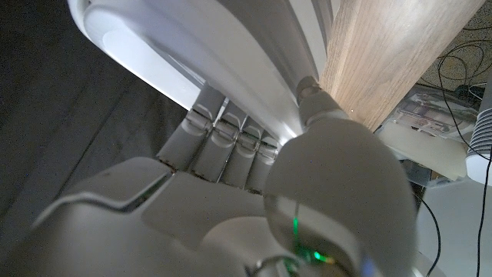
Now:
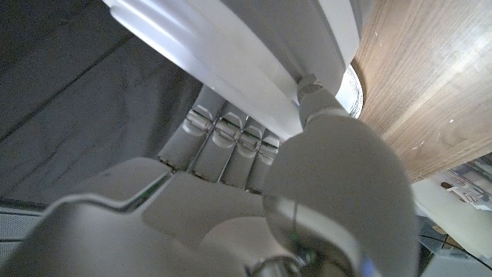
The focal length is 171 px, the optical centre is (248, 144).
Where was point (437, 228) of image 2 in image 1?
[421, 165]
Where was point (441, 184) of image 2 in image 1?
[412, 127]
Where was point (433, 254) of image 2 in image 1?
[424, 187]
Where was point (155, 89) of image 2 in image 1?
[145, 137]
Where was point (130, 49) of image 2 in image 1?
[117, 116]
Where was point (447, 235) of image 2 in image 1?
[430, 169]
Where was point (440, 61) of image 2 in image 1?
[328, 79]
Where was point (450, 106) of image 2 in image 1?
[347, 101]
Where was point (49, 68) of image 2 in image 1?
[63, 155]
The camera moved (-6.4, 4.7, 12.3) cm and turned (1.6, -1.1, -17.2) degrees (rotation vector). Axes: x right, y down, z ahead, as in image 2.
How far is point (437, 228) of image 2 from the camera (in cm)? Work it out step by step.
In image 1: (421, 165)
Lens distortion: small, but non-square pixels can throw off triangulation
Depth by eye: about 146.2 cm
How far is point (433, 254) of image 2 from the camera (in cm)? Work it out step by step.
In image 1: (424, 187)
Lens distortion: small, but non-square pixels can throw off triangulation
Depth by eye: about 152.7 cm
